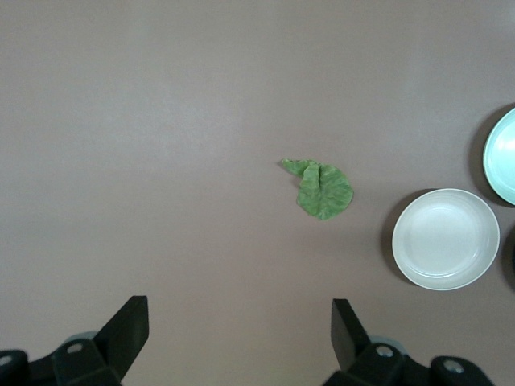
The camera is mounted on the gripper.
What's the actual width across the beige plate near column 446, row 239? Tell me briefly.
Answer: Around 0.201 m across.
From this photo, how wide is the green lettuce? Tell me briefly.
Answer: About 0.093 m, judging by the image.
Please give distance of the mint-green plate near column 502, row 156 from the green lettuce near column 322, row 186. Tell me briefly.
Answer: Roughly 0.338 m.
